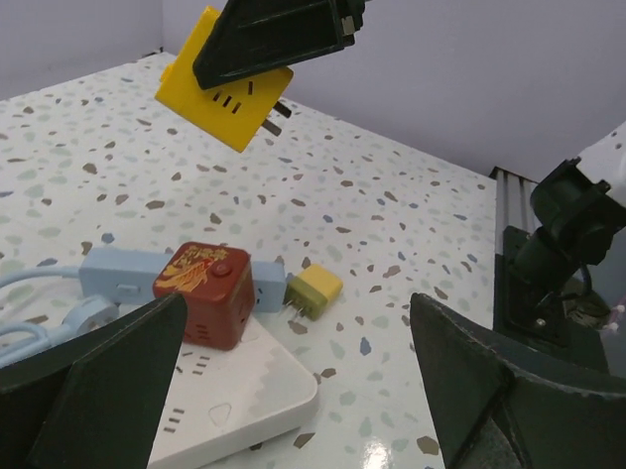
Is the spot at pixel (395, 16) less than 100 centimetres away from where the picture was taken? yes
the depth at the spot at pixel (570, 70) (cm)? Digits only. 59.5
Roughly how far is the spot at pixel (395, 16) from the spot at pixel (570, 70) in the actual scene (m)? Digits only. 0.291
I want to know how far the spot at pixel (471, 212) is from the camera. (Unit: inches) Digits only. 23.2
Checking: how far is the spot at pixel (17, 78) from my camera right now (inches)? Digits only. 22.7
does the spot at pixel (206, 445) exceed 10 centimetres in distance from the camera yes
